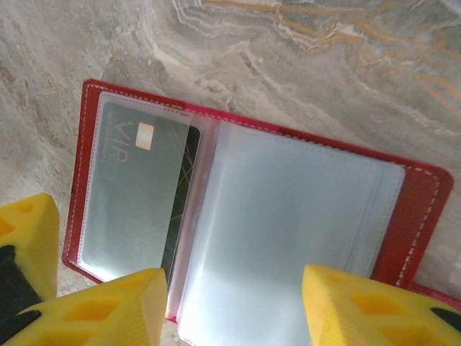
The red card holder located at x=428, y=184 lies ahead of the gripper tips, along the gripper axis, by 1.3 cm.
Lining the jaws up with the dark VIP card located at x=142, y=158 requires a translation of 4.2 cm left and 2.2 cm up.
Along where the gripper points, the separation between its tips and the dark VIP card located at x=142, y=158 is 5.3 cm.
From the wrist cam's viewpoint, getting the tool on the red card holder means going up.
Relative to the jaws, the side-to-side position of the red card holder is 6.5 cm right.
